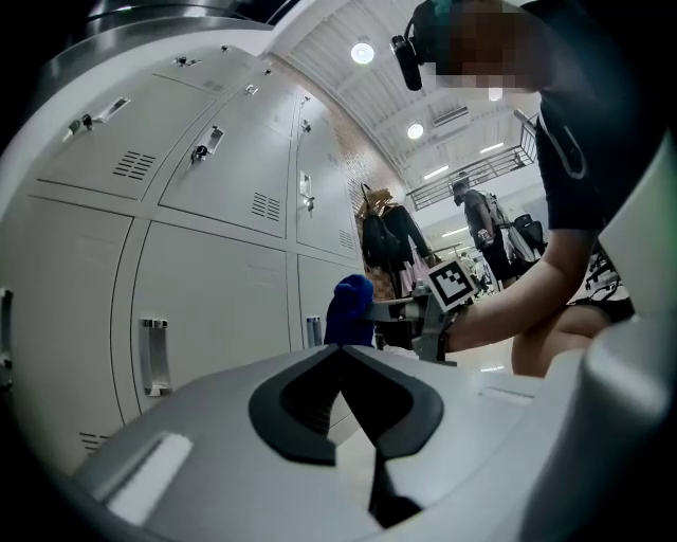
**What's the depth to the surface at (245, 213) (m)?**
About 0.293 metres from the camera.

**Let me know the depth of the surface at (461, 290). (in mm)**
About 192 millimetres.

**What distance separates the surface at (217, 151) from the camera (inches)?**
That's 10.3 inches.

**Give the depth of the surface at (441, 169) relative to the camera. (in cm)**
378.9 centimetres, roughly.

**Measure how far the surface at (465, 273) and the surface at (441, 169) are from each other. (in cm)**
Around 545.2 centimetres, point to point.

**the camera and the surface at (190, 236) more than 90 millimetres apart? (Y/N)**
Y.

